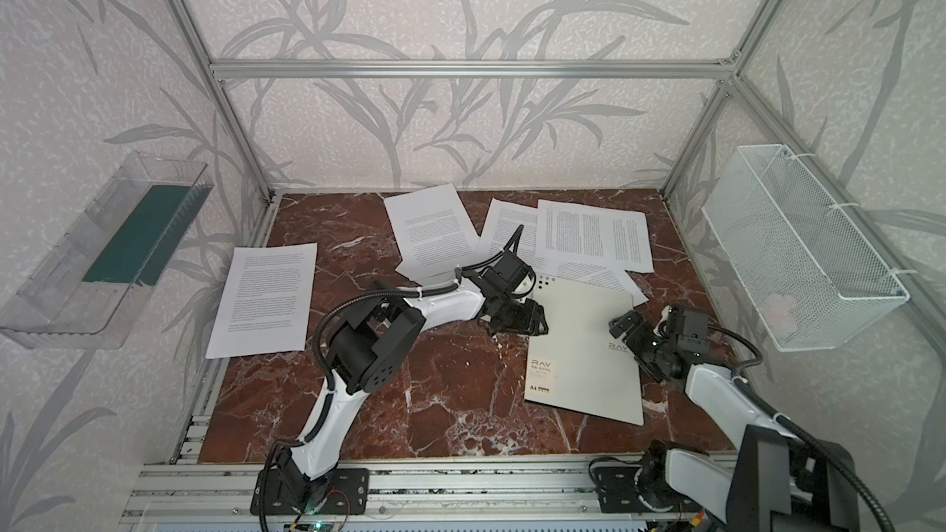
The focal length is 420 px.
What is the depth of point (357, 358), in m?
0.547
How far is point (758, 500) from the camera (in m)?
0.420
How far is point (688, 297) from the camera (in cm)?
102.2
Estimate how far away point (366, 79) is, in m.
1.005
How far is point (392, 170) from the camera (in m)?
1.227
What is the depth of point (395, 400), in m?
0.862
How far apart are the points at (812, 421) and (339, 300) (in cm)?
99.1
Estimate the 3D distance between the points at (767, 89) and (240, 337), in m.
1.280
